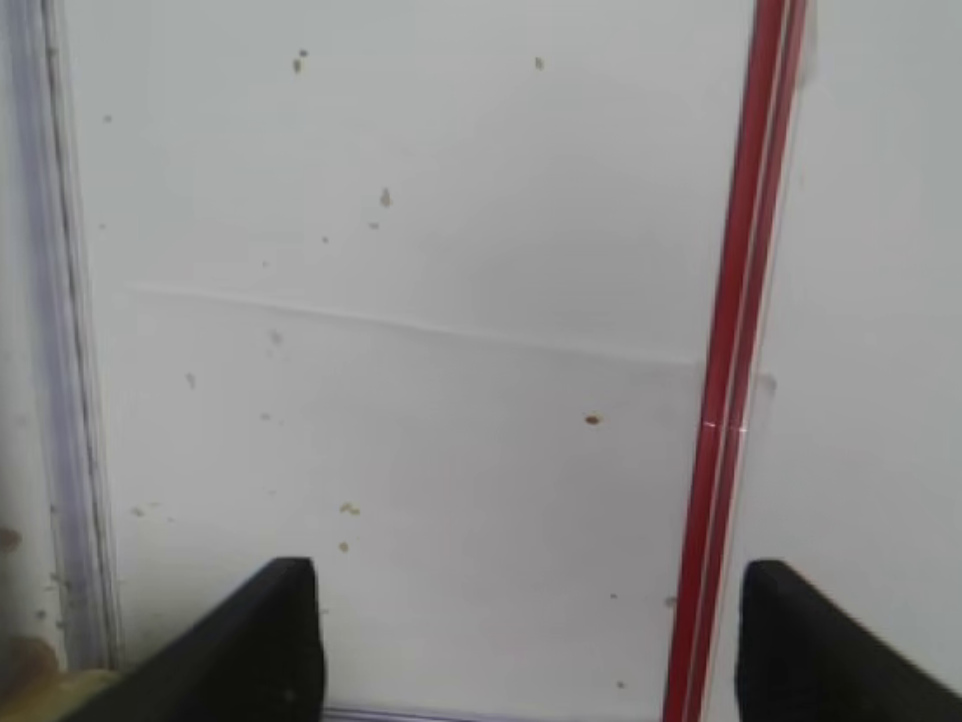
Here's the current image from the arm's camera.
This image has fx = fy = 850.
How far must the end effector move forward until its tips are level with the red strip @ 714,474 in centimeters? 9.1 cm
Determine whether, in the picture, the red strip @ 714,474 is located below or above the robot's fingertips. above
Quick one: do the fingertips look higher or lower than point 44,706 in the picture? higher
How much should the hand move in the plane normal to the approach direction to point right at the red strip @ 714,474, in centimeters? right by 4.6 cm, down by 2.3 cm
